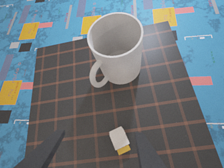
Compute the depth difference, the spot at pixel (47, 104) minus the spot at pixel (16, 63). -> Approximately -0.064 metres
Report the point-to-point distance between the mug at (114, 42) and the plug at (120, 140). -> Approximately 0.202 metres
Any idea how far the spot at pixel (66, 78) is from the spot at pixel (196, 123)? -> Approximately 0.292 metres
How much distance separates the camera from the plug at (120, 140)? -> Approximately 0.245 metres
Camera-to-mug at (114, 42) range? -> Approximately 0.298 metres
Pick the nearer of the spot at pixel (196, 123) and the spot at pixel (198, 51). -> The spot at pixel (196, 123)
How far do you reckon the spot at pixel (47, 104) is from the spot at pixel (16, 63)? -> Approximately 0.170 metres
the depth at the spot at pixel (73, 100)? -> Approximately 0.302 metres
